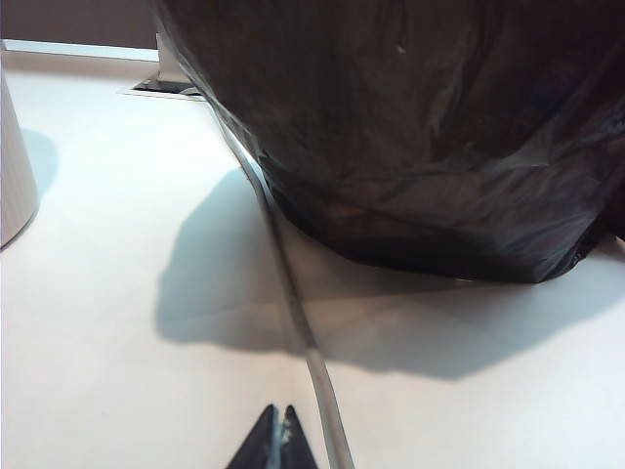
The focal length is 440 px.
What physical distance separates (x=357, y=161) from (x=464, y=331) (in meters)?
0.15

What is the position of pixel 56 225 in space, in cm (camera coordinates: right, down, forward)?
(-20.4, -0.6, 34.7)

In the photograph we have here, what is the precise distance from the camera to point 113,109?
21.75 inches

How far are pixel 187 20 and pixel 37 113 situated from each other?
48.8 centimetres

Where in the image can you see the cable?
(294, 313)

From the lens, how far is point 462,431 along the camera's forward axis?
21.8 cm

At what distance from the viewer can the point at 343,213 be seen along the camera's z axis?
0.25m

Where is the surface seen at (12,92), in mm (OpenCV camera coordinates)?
(-408, -188, 592)

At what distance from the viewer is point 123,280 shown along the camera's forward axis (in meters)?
0.30

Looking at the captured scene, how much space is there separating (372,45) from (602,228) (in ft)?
0.95

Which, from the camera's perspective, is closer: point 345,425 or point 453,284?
point 345,425

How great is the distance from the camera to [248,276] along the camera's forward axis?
0.31 m

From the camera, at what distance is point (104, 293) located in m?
0.29

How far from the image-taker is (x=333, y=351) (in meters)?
0.26

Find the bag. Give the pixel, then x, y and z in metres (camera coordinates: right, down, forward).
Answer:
(420, 128), at (0.035, -0.035, 0.150)

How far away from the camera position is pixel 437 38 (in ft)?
0.43

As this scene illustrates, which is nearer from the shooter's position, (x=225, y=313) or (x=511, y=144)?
(x=511, y=144)

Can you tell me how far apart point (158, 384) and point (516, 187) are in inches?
8.04

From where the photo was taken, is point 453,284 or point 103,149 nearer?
point 453,284
